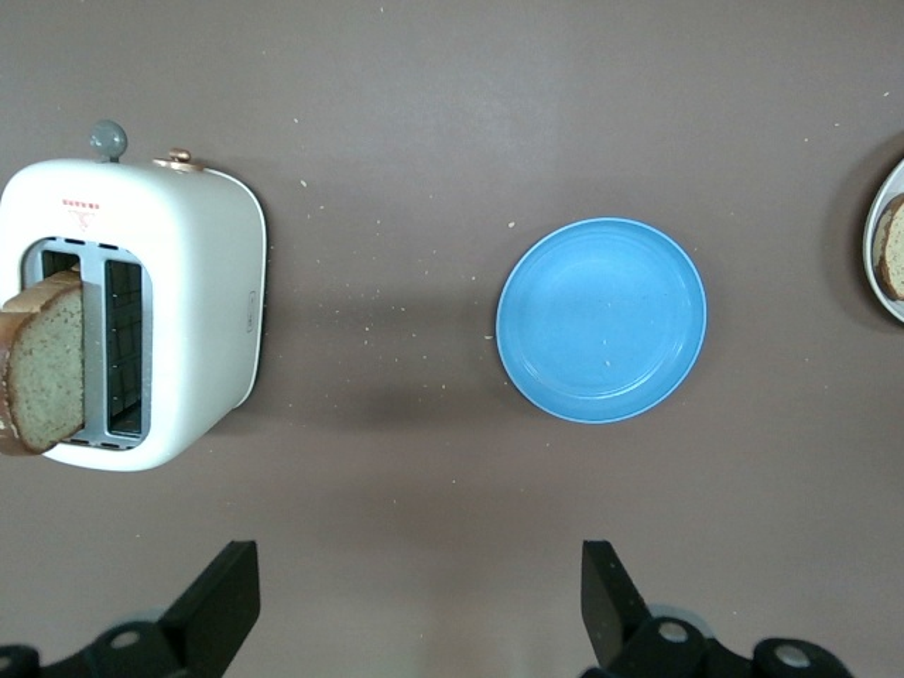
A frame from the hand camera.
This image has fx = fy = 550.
Query: Estimate the distance from the fingertips to the white toaster. Measure in cm. Number only.
Result: 29.5
Query: What is the distance between the camera and the empty blue plate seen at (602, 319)? Measure in cm. Number only.
Result: 53.2
Query: lateral delta fingertips to the empty blue plate
Measure in cm. Number only. Positive means right.
Result: 15.1
